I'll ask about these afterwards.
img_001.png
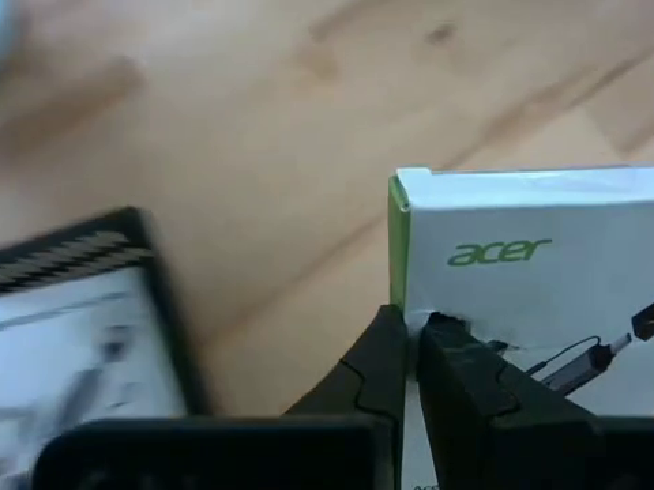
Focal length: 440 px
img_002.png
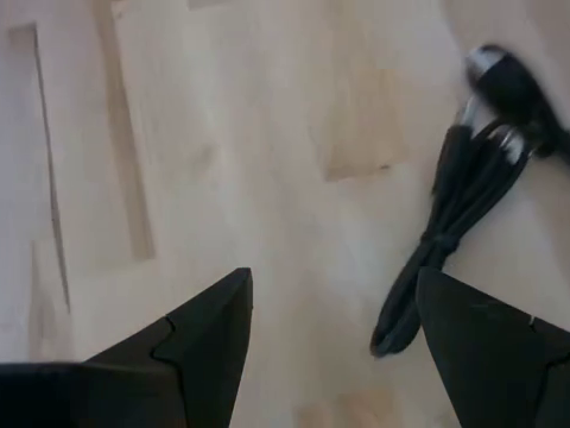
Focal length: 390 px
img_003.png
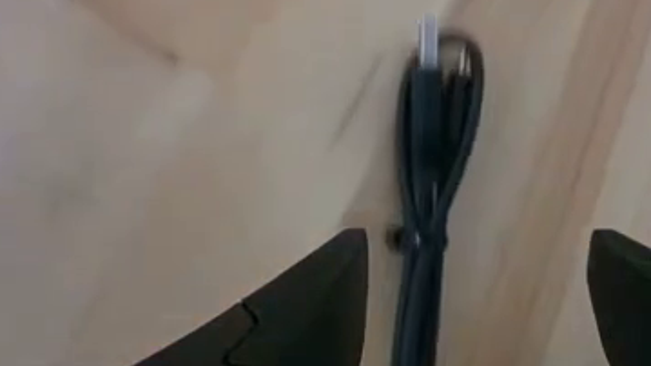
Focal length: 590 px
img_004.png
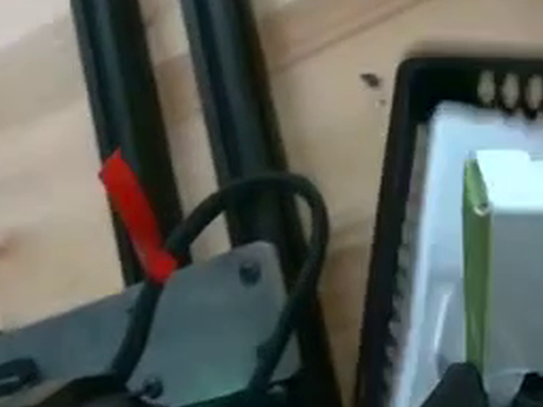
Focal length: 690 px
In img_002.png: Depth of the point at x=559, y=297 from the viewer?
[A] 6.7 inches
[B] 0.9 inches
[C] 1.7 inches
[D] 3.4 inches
A
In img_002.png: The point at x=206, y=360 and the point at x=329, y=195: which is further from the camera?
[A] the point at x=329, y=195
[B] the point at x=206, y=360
A
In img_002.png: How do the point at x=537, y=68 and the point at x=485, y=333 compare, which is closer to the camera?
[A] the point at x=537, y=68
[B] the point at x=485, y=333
B
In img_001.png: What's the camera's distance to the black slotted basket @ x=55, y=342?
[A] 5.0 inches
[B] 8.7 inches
B
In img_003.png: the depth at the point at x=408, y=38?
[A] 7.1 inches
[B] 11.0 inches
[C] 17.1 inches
A
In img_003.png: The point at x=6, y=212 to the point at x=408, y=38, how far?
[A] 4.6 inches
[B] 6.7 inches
A
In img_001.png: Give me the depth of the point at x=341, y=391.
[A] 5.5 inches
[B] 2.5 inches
B
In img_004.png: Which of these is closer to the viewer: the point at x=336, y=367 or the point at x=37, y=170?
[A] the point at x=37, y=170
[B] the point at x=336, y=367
B
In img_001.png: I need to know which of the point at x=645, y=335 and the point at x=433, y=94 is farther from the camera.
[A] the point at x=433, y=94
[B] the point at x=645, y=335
A
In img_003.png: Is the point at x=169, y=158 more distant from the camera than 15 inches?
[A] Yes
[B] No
B
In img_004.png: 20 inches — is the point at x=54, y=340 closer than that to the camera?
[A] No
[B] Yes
B
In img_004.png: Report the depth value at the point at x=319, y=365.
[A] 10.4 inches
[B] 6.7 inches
A
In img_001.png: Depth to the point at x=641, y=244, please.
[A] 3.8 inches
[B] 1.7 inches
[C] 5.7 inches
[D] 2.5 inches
A
